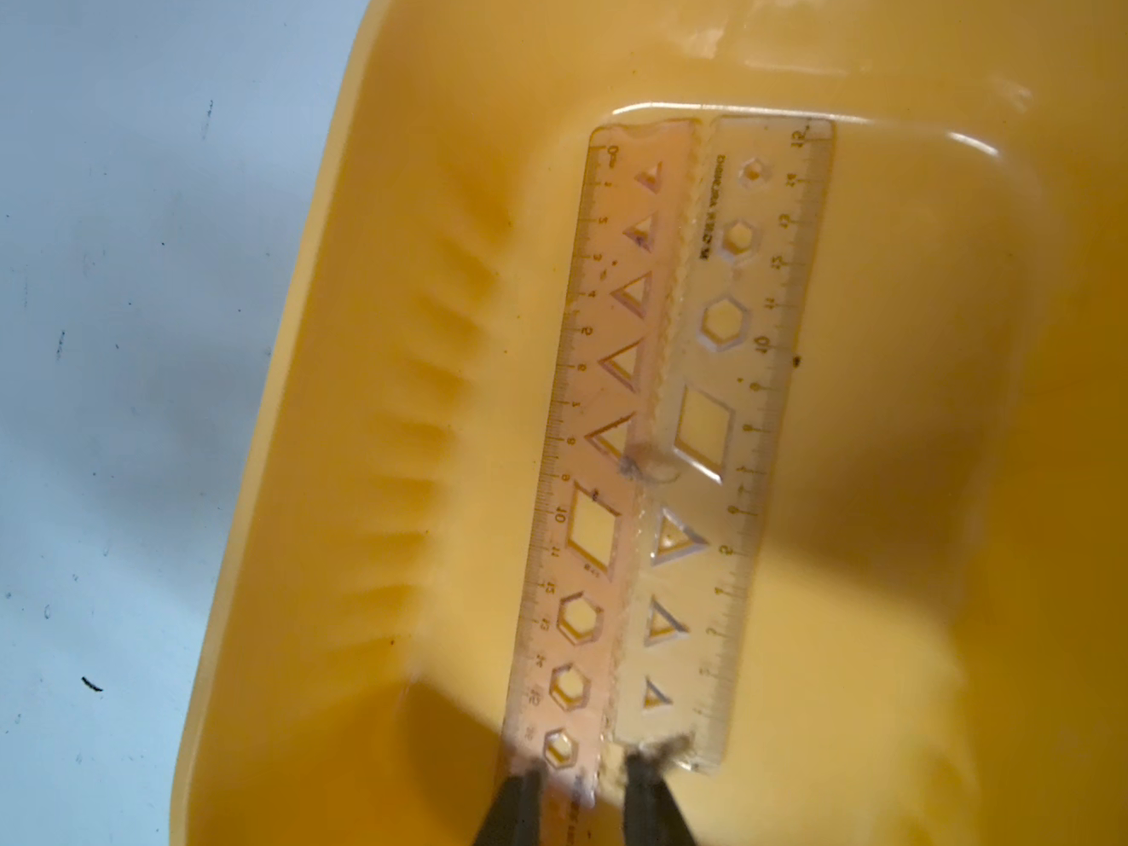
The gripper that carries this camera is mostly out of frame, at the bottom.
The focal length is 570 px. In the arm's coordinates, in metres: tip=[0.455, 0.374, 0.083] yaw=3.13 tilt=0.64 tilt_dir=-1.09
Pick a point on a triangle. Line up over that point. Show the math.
Triangle: pixel (633, 295)
Spot straight below the gripper: (654, 702)
Offset right in the image ≈ -0.003 m
Offset up in the image ≈ 0.102 m
Image right, in the arm's axes = (cos(yaw), sin(yaw)) = (cos(3.13), sin(3.13)) = (-1.000, 0.012)
Image up, in the arm's axes = (-sin(yaw), cos(yaw)) = (-0.012, -1.000)
Move = offset right × image right + offset up × image up = -0.003 × (-1.000, 0.012) + 0.102 × (-0.012, -1.000) = (0.002, -0.102) m
Target = tip + move = (0.455, 0.374) + (0.002, -0.102) = (0.457, 0.272) m
Length of the move = √(0.002² + (-0.102)²) = 0.102 m
Lined up already (within 0.02 m)? 0.102 ≥ 0.02, so no
